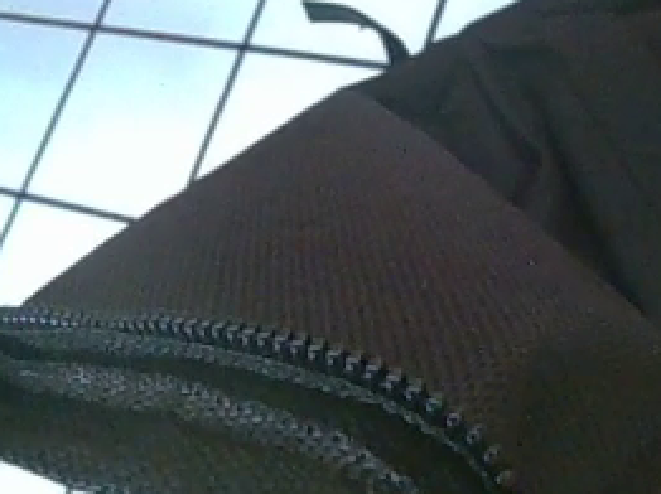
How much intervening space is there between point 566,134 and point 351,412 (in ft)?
1.05

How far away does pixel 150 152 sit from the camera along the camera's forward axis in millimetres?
514

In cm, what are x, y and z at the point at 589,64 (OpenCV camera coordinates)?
(10.4, -7.3, 38.8)

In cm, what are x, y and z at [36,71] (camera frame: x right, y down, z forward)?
(-16.0, -9.7, 56.7)

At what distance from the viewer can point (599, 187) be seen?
364 millimetres

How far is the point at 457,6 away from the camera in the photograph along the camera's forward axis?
46.5cm

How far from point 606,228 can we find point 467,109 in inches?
3.38

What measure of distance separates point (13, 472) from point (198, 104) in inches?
7.65

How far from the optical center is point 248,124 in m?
0.49

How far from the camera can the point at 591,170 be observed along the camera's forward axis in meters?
0.37

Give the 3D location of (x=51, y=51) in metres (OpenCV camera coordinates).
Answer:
(-0.152, -0.108, 0.568)

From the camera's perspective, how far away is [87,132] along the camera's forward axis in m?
0.54

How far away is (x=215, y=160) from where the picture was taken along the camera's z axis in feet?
1.63

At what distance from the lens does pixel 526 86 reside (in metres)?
0.40

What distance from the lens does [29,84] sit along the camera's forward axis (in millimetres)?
567
